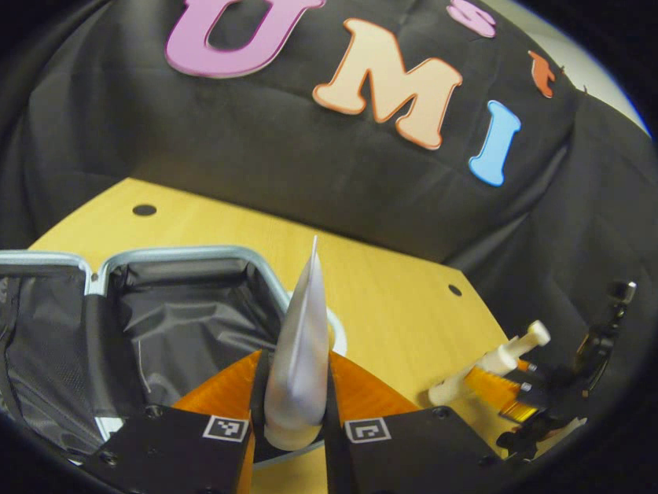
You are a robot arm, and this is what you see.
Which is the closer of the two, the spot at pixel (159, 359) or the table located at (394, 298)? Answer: The spot at pixel (159, 359).
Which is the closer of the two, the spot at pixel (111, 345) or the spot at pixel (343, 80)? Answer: The spot at pixel (111, 345).
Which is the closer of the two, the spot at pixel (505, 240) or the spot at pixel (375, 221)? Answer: The spot at pixel (375, 221).
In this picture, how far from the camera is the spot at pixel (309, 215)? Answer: 24.2 in.
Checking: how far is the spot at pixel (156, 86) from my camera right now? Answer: 13.3 in.
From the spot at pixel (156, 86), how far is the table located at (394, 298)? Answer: 29.8 in.
